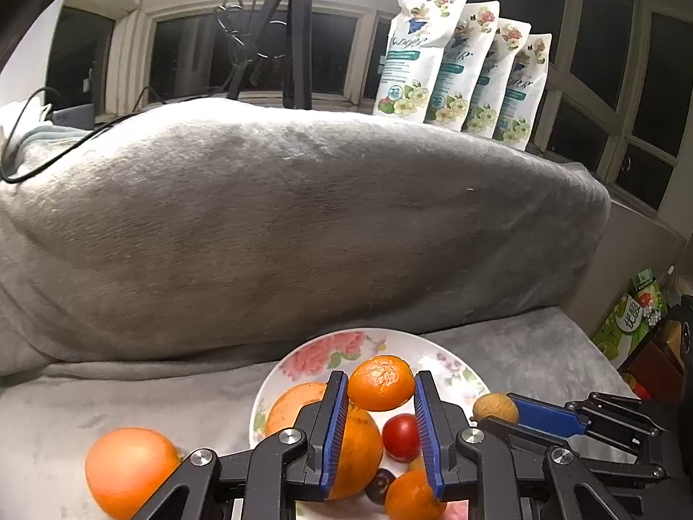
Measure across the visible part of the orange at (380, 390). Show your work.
Actual size: about 2.3 cm
Opposite edges: (380, 355), (380, 411)
Size in the image = 411 - 355 = 56 px
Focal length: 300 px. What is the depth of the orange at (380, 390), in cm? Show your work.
Depth = focal length * actual size / size in the image = 300 * 2.3 / 56 = 12.3 cm
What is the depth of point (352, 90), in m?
0.740
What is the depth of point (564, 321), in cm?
36.2
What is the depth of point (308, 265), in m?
0.193
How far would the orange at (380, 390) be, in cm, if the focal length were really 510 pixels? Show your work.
Depth = focal length * actual size / size in the image = 510 * 2.3 / 56 = 20.9 cm
